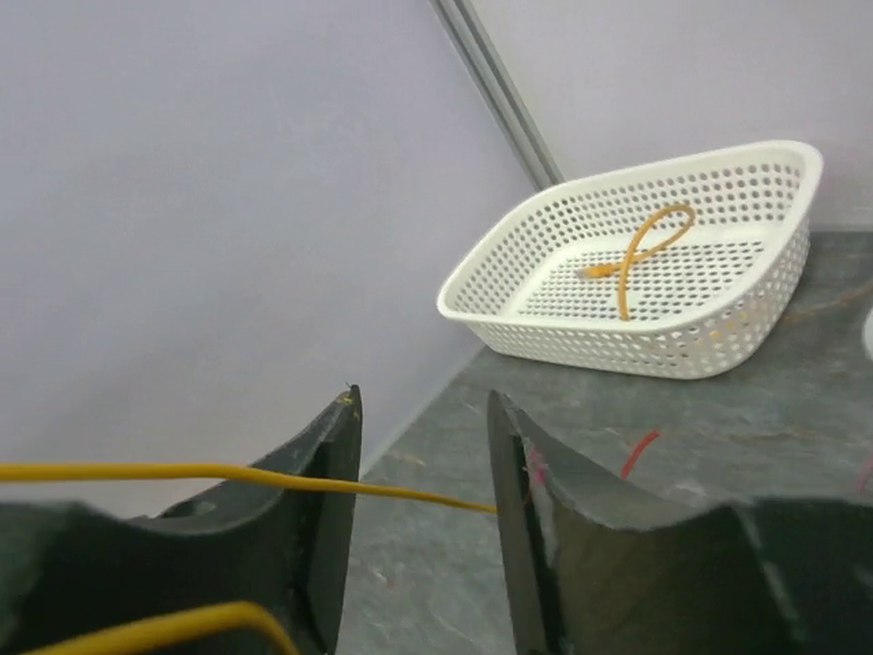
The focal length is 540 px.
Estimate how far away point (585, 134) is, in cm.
64.1
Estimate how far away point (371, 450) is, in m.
0.65
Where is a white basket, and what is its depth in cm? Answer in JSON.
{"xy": [719, 269], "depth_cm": 50.1}
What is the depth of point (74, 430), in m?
0.52
